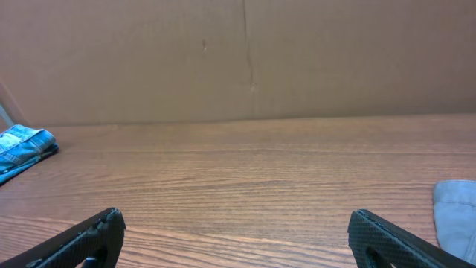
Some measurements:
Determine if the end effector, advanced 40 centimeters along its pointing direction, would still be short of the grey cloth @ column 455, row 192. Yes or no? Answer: no
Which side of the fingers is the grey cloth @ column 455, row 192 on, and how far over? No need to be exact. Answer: right by 27 centimeters
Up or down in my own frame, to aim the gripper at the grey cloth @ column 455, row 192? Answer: down
